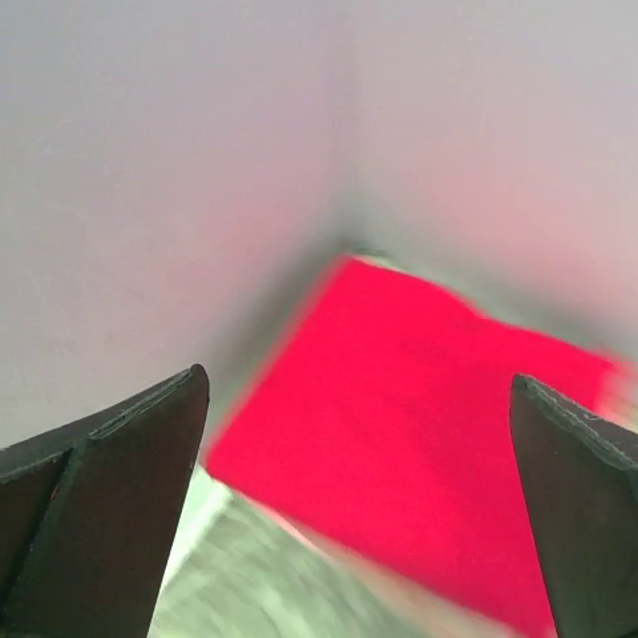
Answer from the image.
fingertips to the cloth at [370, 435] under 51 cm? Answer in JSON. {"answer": true}
